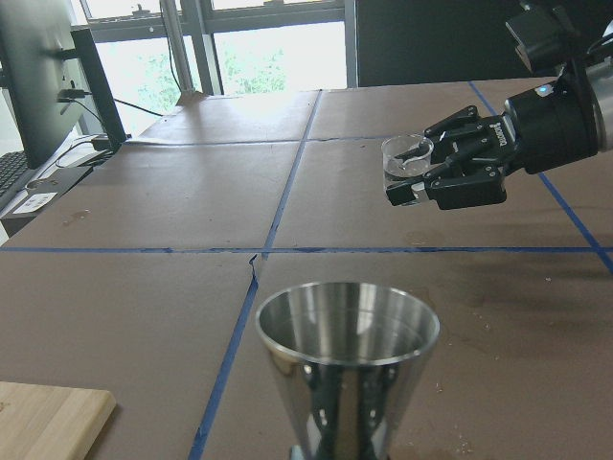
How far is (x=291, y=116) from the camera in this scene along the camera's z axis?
1.060 m

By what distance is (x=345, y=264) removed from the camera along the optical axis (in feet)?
1.765

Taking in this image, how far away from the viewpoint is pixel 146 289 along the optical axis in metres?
0.530

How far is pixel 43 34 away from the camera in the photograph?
0.873m

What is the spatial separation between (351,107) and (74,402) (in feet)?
2.916

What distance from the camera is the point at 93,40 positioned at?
3.108 ft

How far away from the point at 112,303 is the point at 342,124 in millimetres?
643

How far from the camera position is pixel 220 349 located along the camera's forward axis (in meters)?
0.437

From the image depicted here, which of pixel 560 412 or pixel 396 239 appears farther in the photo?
pixel 396 239

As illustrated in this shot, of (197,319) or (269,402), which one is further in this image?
(197,319)

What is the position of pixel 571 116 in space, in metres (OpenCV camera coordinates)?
(0.206, -0.091, 0.346)

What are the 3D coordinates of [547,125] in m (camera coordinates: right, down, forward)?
(0.191, -0.085, 0.353)

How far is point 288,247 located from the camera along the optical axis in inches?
22.92

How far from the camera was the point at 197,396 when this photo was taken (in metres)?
0.391

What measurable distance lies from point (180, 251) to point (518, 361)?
42.0cm

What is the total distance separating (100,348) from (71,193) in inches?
17.15

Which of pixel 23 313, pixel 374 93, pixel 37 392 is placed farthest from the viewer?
pixel 374 93

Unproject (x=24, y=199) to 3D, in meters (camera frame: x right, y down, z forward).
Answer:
(-0.552, -0.064, 0.867)

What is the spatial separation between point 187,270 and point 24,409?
0.752ft

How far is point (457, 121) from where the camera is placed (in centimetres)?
42.7

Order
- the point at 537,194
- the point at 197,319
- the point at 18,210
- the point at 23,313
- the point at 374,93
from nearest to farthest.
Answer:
the point at 197,319 < the point at 23,313 < the point at 537,194 < the point at 18,210 < the point at 374,93

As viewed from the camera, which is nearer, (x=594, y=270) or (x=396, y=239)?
(x=594, y=270)

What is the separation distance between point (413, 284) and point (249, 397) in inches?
8.62
